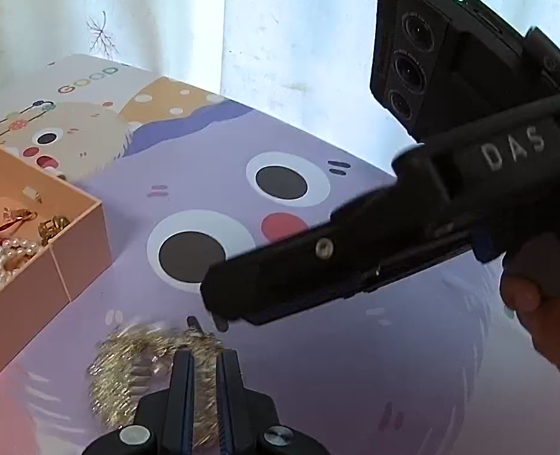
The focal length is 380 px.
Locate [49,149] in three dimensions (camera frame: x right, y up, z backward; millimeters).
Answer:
(-189, 71, -269)

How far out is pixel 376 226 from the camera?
0.092m

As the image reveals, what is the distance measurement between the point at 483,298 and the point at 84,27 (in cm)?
53.3

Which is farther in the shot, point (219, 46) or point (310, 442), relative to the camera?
point (219, 46)

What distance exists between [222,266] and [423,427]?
15.3 cm

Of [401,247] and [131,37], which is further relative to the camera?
[131,37]

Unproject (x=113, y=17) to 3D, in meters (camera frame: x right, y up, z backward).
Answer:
(-0.180, 0.258, -0.365)

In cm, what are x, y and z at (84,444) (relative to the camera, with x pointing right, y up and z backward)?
(-8.4, -9.7, -13.0)

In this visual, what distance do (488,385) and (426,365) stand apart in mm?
53

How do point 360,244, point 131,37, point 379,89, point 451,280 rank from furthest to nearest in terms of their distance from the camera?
point 131,37 > point 451,280 > point 379,89 > point 360,244

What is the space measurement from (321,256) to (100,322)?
0.135 m

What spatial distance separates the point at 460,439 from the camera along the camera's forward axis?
0.574 feet

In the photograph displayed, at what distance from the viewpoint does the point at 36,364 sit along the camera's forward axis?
15.0 centimetres

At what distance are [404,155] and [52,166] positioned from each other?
27.1 centimetres

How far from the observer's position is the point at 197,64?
0.370 metres

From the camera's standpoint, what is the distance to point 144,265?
20.9 cm

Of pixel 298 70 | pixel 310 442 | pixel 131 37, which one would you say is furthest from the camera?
pixel 131 37

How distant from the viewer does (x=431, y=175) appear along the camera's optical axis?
0.257 ft

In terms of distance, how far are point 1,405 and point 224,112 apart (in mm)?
310

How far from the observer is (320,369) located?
0.619ft

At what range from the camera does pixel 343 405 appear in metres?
0.177

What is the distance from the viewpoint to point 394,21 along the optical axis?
0.138m

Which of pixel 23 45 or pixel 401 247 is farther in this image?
pixel 23 45
